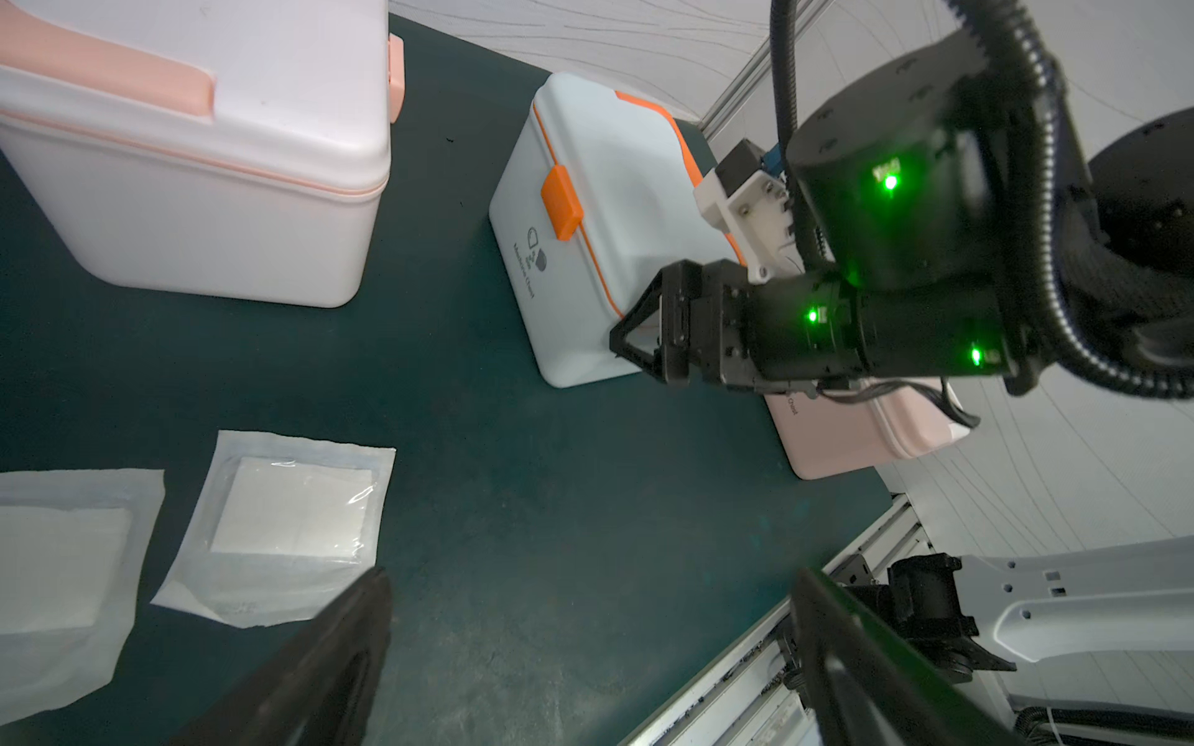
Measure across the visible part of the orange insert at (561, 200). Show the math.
Physical span: about 5.1 cm
Opposite edges: (550, 170), (573, 233)
Apparent span = sqrt((573 - 550)^2 + (233 - 170)^2) = 67 px
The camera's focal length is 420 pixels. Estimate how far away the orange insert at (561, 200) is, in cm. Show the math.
Distance = focal length * physical span / apparent span = 420 * 5.1 / 67 = 32.0 cm
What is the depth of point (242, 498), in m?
0.24
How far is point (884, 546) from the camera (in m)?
0.56
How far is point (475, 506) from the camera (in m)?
0.31
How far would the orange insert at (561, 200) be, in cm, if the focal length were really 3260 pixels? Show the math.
Distance = focal length * physical span / apparent span = 3260 * 5.1 / 67 = 248.1 cm
